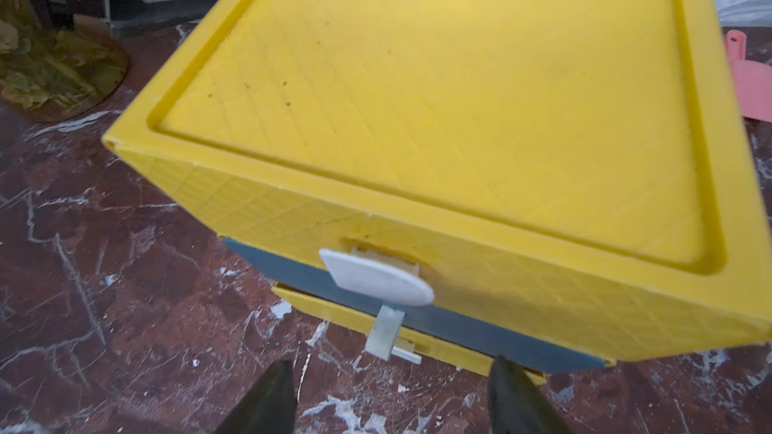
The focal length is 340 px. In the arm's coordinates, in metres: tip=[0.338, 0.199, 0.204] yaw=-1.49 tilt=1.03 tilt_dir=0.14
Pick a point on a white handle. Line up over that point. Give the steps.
White handle: pixel (376, 278)
Going straight down, the gripper lands at: (418, 399)
Gap right in the image ≈ -0.006 m
Gap up in the image ≈ 0.026 m
Image right, in the arm's axes = (cos(yaw), sin(yaw)) = (cos(-1.49), sin(-1.49)) = (0.081, -0.997)
Image up, in the arm's axes = (-sin(yaw), cos(yaw)) = (0.997, 0.081)
Move = gap right · image right + gap up · image up = -0.006 · (0.081, -0.997) + 0.026 · (0.997, 0.081) = (0.025, 0.008) m
Goal = tip + move = (0.338, 0.199) + (0.025, 0.008) = (0.363, 0.207) m
Distance to move = √(0.025² + 0.008²) = 0.026 m
Lined up already (within 0.02 m)? 0.026 ≥ 0.02, so no
